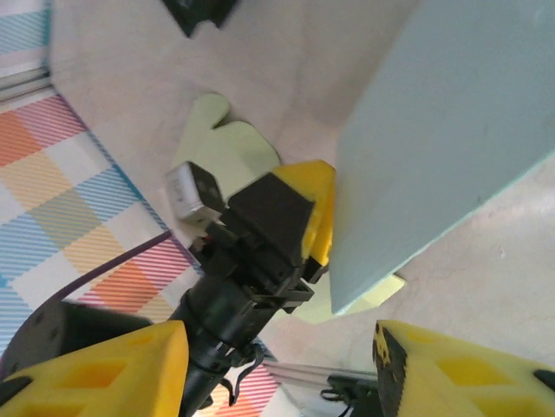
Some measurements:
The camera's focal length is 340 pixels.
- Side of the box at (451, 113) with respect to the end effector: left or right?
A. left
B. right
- B
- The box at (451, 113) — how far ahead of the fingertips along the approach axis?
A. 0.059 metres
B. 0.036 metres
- A
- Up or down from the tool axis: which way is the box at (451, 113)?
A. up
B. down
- A
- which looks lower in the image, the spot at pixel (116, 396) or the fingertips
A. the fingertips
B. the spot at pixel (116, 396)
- B
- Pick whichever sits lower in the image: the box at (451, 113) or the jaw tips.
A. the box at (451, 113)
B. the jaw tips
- B
